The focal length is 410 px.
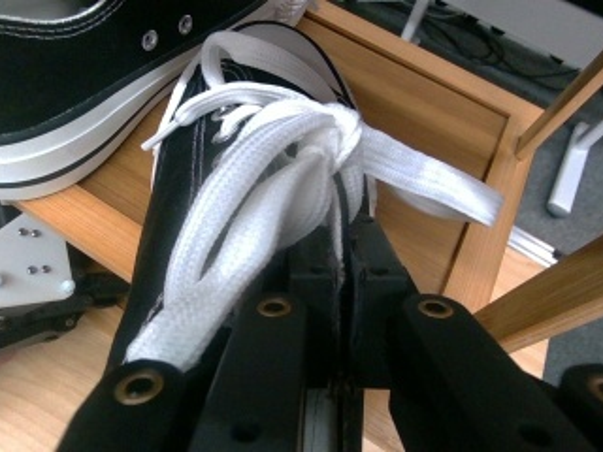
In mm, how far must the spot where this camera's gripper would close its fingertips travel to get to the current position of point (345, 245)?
18

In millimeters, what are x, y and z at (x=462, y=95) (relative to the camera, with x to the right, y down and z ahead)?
(100, -82, 258)

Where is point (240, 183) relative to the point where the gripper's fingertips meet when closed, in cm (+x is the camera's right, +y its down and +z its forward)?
(-1.9, -1.6, -2.3)

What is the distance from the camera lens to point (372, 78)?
25.2cm

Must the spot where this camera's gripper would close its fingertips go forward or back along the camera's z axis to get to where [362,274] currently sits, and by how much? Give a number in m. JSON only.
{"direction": "back", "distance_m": 0.031}

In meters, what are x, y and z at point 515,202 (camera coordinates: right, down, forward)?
(0.110, -0.012, 0.213)

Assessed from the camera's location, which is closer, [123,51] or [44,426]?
[123,51]

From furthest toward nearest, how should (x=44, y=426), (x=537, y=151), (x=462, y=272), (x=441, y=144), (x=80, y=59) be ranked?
(x=537, y=151) → (x=44, y=426) → (x=441, y=144) → (x=462, y=272) → (x=80, y=59)

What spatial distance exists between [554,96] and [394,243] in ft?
6.056

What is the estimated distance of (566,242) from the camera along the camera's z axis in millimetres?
1300

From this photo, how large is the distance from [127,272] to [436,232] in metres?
0.139

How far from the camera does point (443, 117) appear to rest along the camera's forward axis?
24.5 centimetres

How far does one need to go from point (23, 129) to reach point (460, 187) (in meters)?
0.147

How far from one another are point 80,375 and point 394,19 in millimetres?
1816

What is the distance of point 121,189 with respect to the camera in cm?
17.6

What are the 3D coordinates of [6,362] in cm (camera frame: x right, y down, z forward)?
(-21.9, 10.1, 29.5)

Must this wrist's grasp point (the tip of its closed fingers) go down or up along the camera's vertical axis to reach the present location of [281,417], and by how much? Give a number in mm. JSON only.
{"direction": "down", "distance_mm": 17}

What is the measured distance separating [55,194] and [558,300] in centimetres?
18.1

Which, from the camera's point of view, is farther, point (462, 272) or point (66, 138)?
point (462, 272)

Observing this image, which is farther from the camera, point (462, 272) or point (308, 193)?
point (462, 272)

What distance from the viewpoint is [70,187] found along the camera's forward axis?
0.168 meters

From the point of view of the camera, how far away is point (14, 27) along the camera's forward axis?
12.0 cm

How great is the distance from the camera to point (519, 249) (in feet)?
4.080

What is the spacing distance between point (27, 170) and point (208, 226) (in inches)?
4.08

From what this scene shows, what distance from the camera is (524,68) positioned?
1.730m

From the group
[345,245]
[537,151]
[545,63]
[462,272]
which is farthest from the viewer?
[545,63]

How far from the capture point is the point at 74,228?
0.523 feet
